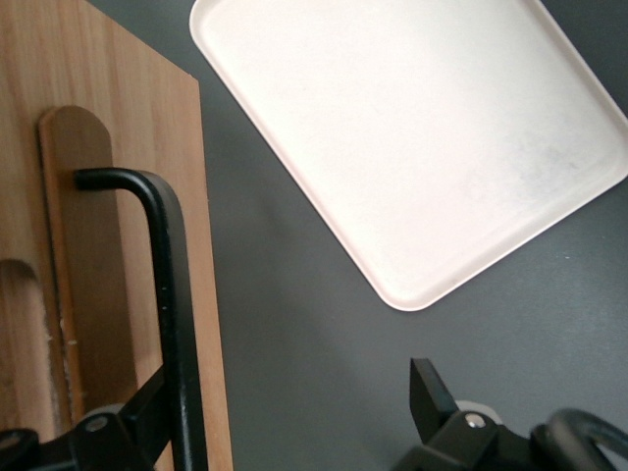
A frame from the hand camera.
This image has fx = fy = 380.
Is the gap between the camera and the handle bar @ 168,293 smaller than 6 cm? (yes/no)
No.
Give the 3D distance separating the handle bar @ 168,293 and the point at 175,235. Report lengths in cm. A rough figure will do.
From the handle bar @ 168,293 to the point at 175,235 it is 2 cm.
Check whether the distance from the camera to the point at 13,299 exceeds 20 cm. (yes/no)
No.
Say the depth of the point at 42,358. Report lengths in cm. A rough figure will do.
Along the camera's viewing axis, the point at 42,358 is 12 cm out.
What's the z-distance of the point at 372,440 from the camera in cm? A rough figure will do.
The point at 372,440 lies at roughly 41 cm from the camera.
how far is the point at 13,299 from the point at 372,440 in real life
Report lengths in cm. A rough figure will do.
Between the point at 372,440 and the point at 13,299, the distance is 39 cm.
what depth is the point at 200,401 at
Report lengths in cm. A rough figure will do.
The range from the camera to the point at 200,401 is 13 cm.
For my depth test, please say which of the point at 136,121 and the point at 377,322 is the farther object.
Between the point at 136,121 and the point at 377,322, the one lying at greater depth is the point at 377,322.
